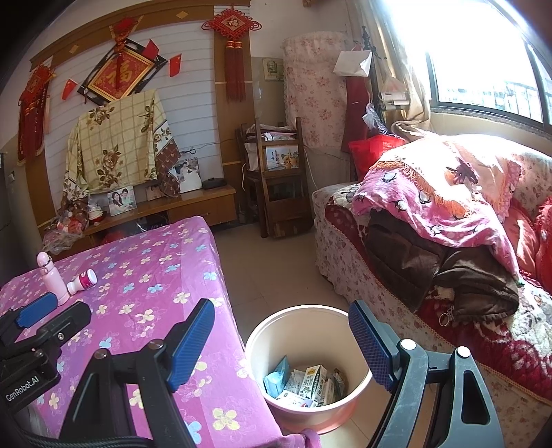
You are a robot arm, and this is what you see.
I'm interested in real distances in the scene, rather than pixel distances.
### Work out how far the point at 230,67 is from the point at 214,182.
108cm

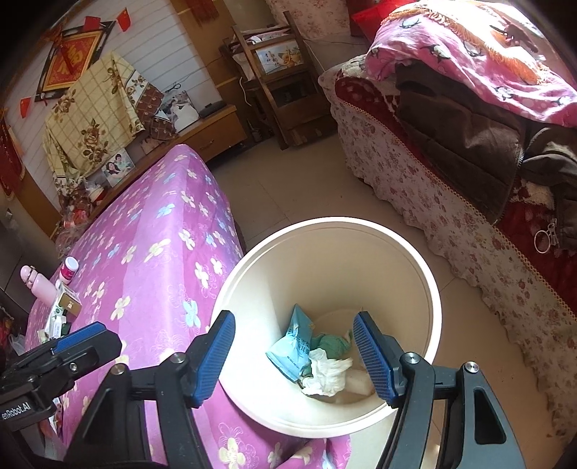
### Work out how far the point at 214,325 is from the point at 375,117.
54cm

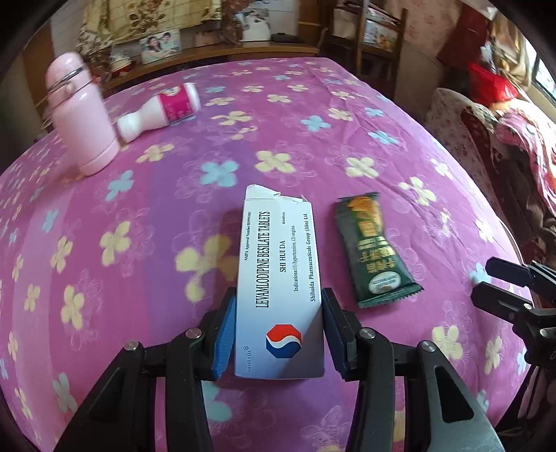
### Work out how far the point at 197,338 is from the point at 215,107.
30cm

